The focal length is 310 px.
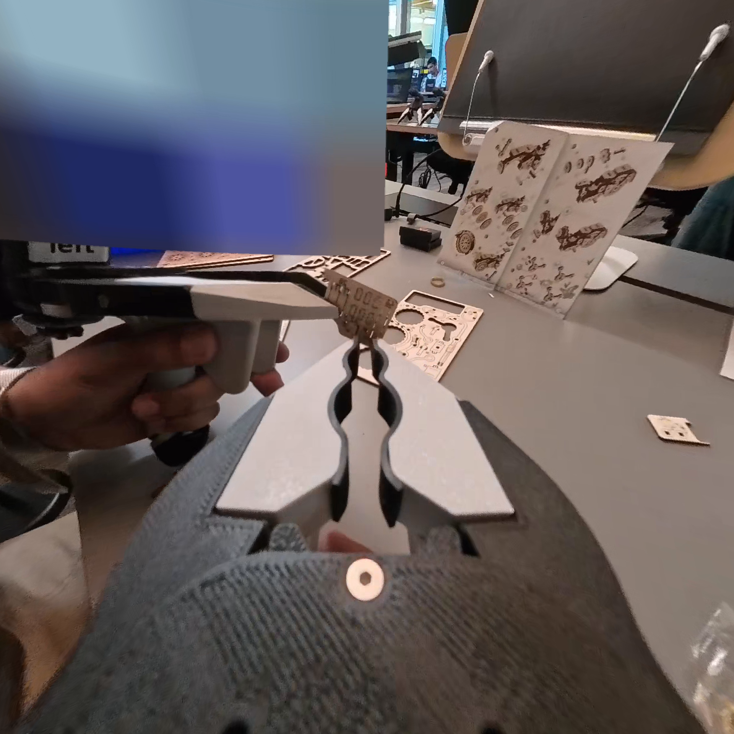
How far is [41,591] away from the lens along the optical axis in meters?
0.221

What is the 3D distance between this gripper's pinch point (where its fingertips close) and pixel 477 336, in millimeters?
204

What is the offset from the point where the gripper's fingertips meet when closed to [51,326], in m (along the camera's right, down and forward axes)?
(-0.183, -0.009, 0.026)

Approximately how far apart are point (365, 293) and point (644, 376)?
11.00 inches

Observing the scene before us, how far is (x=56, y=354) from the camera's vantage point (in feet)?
1.001

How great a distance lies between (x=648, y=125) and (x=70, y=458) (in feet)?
1.820

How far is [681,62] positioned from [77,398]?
515 millimetres

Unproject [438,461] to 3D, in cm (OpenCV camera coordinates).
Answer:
(1.7, 2.3, 7.5)

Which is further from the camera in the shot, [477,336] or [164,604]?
[477,336]

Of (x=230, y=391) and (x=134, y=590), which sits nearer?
(x=134, y=590)

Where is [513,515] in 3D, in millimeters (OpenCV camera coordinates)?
(30, 31, 64)

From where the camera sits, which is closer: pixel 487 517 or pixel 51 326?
pixel 487 517

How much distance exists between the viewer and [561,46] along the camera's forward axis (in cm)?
32.1

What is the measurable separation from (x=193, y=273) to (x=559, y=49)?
0.436 meters

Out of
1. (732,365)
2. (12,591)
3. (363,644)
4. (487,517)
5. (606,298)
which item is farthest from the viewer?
(606,298)

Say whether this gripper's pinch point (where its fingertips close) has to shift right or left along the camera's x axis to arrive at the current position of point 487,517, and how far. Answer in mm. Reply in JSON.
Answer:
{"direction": "right", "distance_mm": 25}

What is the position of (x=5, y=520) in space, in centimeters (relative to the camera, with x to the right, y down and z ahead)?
(-102.5, 43.4, 87.3)

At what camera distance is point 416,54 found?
5.742 ft

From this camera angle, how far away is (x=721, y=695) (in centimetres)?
13.1

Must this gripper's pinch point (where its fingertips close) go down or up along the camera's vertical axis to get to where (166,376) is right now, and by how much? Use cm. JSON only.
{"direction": "down", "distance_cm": 2.0}

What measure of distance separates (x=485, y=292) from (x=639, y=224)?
3136 millimetres

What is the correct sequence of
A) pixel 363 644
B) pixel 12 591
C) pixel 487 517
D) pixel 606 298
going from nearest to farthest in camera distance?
pixel 363 644 → pixel 487 517 → pixel 12 591 → pixel 606 298

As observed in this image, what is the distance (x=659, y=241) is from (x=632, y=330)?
2.210 m

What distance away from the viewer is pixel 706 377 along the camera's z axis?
0.269 m

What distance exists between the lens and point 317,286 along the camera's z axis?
0.157 m

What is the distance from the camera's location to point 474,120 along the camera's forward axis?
390 millimetres

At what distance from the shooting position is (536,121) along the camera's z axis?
1.123 feet
